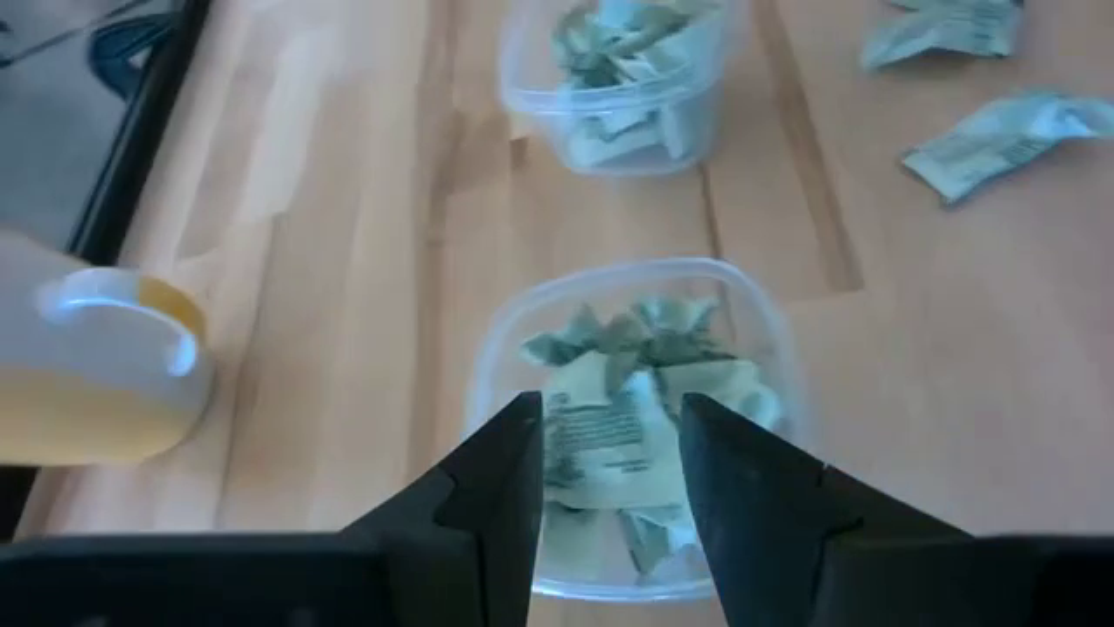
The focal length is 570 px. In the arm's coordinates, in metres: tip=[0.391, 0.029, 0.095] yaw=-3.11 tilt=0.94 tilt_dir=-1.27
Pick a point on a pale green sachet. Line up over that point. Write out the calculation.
Pale green sachet: at (1012, 131)
Where the gripper would land: (654, 471)
Error right in the image ≈ 0.118 m
Error up in the image ≈ 0.103 m
Image right, in the arm's axes = (cos(yaw), sin(yaw)) = (cos(-3.11), sin(-3.11)) = (-1.000, -0.032)
Image up, in the arm's axes = (-sin(yaw), cos(yaw)) = (0.032, -1.000)
Move = error right * image right + error up * image up = 0.118 * (-1.000, -0.032) + 0.103 * (0.032, -1.000) = (-0.115, -0.107) m
New position = tip + move = (0.391, 0.029) + (-0.115, -0.107) = (0.276, -0.078) m
Distance to move = sqrt((-0.115)^2 + (-0.107)^2) = 0.157 m
Lined up already (within 0.02 m)? 0.157 >= 0.02, so no
